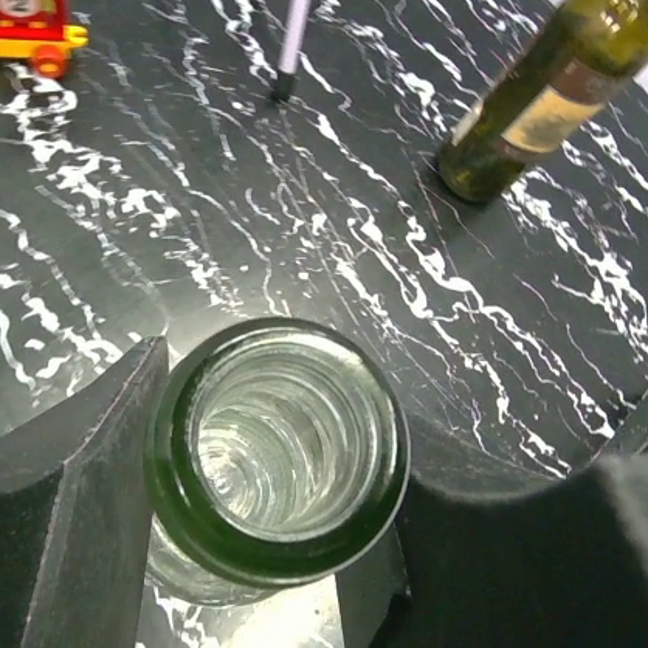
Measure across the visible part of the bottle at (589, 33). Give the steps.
Actual size ≈ 7.0 cm
Opposite edges: (560, 5), (633, 76)
Apparent size = √((633 − 560)² + (76 − 5)²) = 102 px
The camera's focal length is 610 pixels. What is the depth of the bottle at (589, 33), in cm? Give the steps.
Depth = focal length × actual size / apparent size = 610 × 7.0 / 102 = 41.9 cm
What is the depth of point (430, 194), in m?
0.56
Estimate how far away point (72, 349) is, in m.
0.43
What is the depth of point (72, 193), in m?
0.48
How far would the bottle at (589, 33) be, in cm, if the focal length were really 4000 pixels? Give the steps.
Depth = focal length × actual size / apparent size = 4000 × 7.0 / 102 = 274.5 cm
